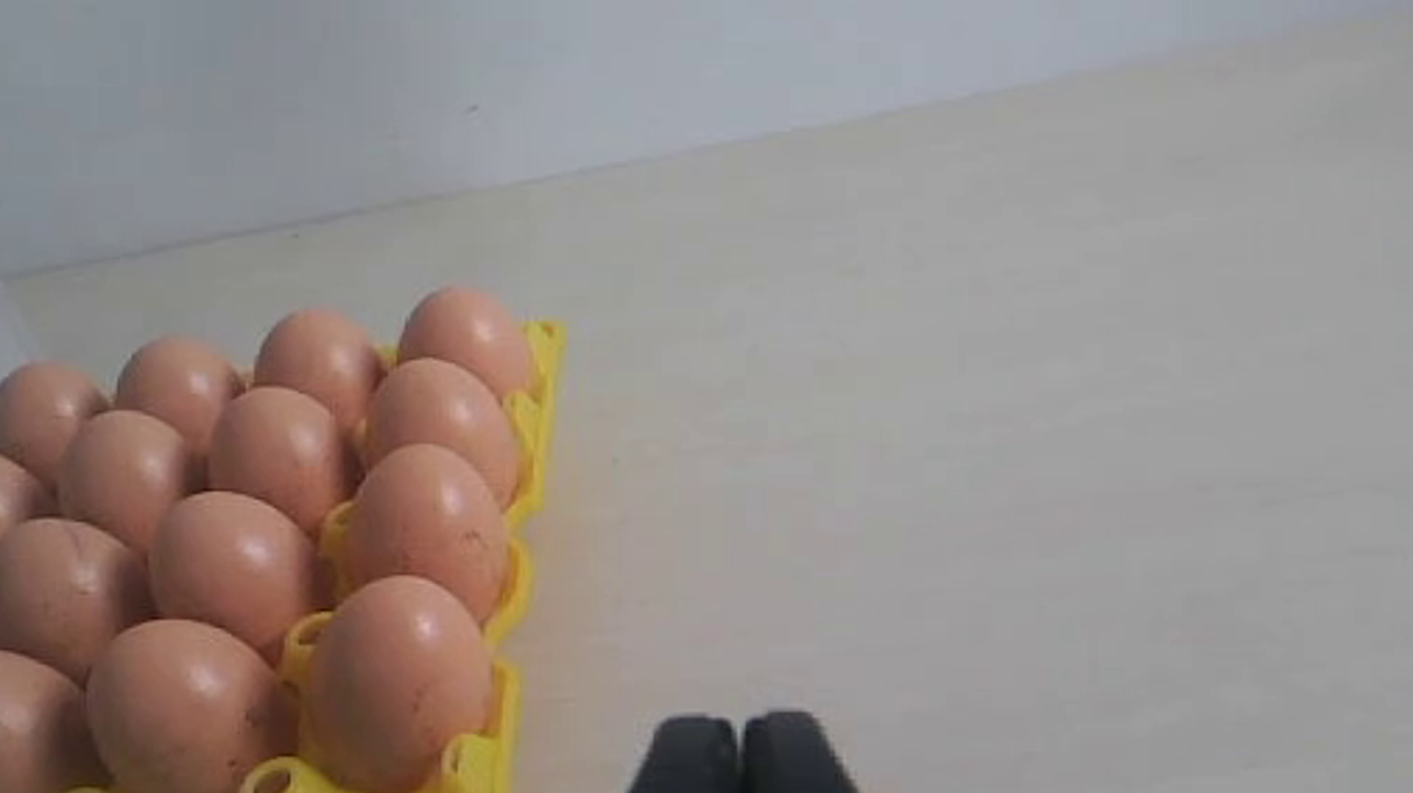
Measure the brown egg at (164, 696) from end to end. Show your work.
Real size: about 4.4 cm
Edges: (112, 644), (244, 776)
Size in the image = sqrt((244 - 112)^2 + (776 - 644)^2) = 187 px
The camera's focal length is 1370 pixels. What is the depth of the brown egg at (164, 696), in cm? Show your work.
Distance from the camera = focal length * real size / size in the image = 1370 * 4.4 / 187 = 32.2 cm
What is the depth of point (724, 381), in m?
0.504
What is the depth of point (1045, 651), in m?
0.364
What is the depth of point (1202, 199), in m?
0.553
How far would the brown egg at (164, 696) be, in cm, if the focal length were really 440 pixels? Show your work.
Distance from the camera = focal length * real size / size in the image = 440 * 4.4 / 187 = 10.4 cm
